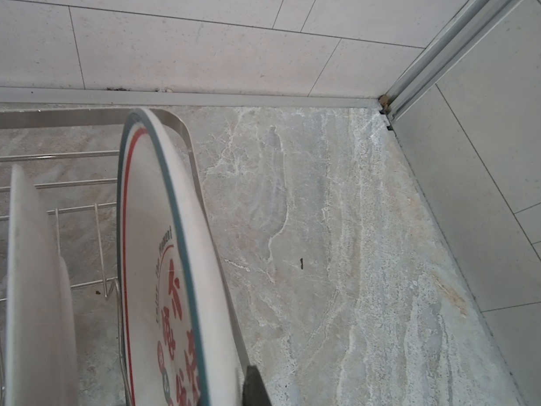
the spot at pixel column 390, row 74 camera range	49.1 centimeters
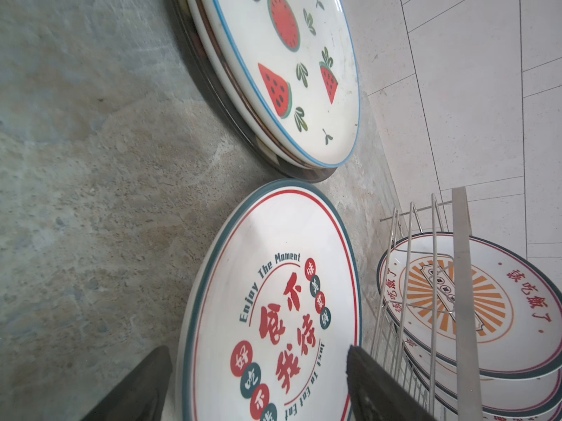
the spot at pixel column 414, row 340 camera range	26.6 centimeters
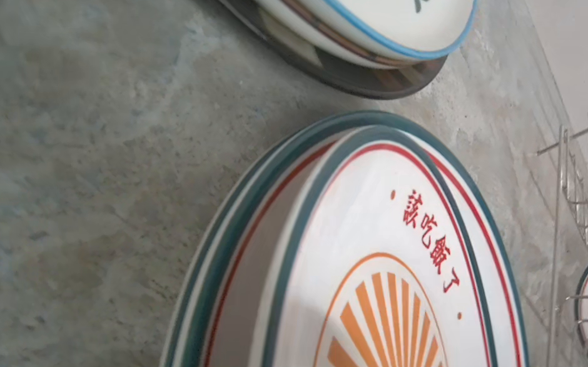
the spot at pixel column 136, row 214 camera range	12.0 centimeters
